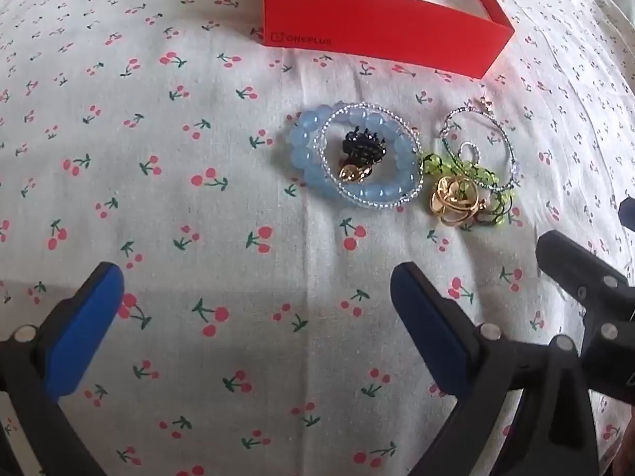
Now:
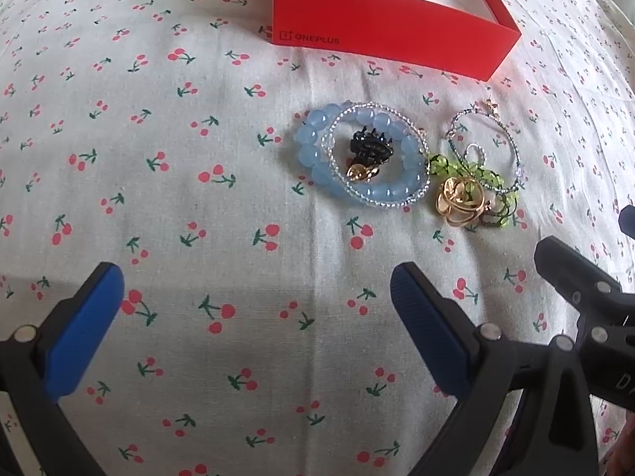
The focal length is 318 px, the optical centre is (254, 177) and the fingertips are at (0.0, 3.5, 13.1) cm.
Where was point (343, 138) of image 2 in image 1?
[335, 139]
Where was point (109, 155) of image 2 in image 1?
[103, 159]
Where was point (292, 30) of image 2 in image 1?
[284, 32]
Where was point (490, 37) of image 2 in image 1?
[483, 35]
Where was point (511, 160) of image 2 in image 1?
[506, 158]
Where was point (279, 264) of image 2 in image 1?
[273, 266]
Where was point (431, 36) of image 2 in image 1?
[424, 34]
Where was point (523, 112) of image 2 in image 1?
[518, 109]
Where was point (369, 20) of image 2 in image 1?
[360, 20]
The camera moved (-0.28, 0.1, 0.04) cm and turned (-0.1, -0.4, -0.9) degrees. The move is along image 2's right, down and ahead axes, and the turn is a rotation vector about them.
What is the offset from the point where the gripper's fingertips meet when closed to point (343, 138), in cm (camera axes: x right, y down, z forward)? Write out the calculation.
In image 1: (335, 139)
Lens distortion: small
Without the rotation = (335, 139) rotated by (0.1, 0.4, 0.9) degrees = (338, 140)
Disparity in x = 338 − 343 = -5 px, too small to triangulate
Depth by eye ≈ 16.9 cm
Right of the camera ≈ 4.9 cm
Down from the camera ≈ -2.1 cm
From the fingertips = (right, down, depth) − fingertips = (4.9, -2.1, 16.9) − (0.0, 3.5, 13.1) = (4.9, -5.6, 3.8) cm
Between the fingers? no
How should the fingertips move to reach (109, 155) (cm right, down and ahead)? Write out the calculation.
In image 1: (103, 159)
Lens distortion: too large to triangulate
Depth by eye ≈ 16.4 cm
Right of the camera ≈ -8.1 cm
Down from the camera ≈ -1.2 cm
From the fingertips = (right, down, depth) − fingertips = (-8.1, -1.2, 16.4) − (0.0, 3.5, 13.1) = (-8.1, -4.7, 3.3) cm
Between the fingers? no
